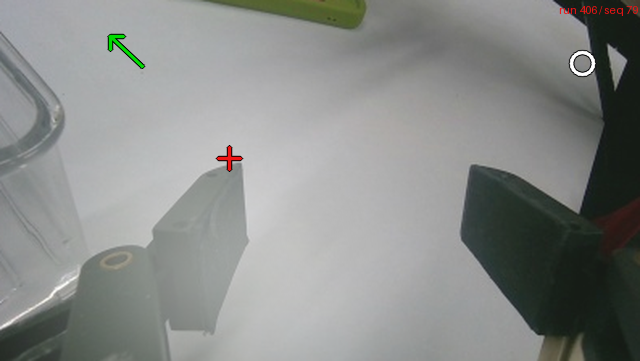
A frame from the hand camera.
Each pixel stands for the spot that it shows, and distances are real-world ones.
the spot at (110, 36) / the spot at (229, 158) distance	3 inches.
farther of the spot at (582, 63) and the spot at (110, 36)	The spot at (582, 63).
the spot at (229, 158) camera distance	6 inches.
